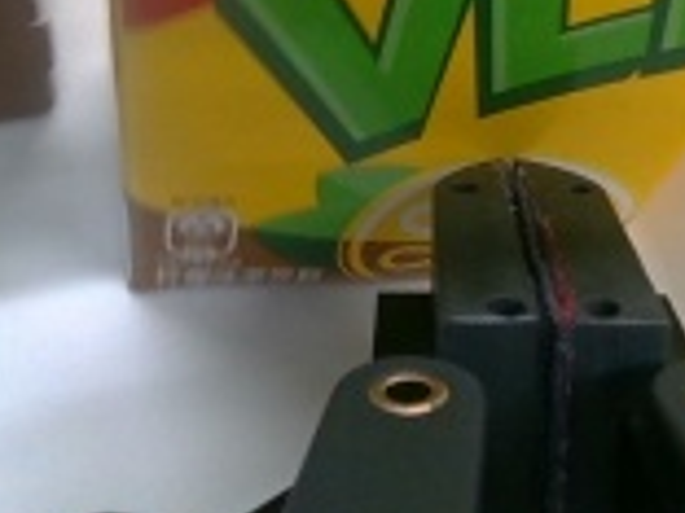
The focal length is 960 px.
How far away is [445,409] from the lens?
0.208 ft

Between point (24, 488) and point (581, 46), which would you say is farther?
point (24, 488)

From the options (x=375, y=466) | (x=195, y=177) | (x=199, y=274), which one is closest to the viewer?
(x=375, y=466)

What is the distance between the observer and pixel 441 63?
86 millimetres

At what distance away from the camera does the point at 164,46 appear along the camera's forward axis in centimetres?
7.4

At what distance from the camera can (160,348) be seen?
12.2 cm

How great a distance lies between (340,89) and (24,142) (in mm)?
61

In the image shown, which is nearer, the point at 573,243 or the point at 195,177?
the point at 573,243

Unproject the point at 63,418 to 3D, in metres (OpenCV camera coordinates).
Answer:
(-0.032, 0.019, 0.117)

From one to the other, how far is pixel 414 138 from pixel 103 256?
55mm

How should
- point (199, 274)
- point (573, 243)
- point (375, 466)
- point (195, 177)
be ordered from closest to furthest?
point (375, 466)
point (573, 243)
point (195, 177)
point (199, 274)

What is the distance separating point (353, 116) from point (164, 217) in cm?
2.9

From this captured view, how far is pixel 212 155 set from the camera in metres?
0.097

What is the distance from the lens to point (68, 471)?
0.114m

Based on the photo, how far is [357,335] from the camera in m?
0.126

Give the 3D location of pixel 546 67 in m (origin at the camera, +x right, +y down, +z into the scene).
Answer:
(0.019, -0.018, 0.087)

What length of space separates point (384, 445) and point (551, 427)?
0.019 metres

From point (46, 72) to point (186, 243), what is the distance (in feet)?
0.104

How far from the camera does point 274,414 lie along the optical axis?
0.121m

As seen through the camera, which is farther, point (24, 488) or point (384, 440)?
point (24, 488)

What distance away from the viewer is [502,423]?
74 mm

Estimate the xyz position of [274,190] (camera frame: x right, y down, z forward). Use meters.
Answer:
(-0.007, -0.007, 0.104)
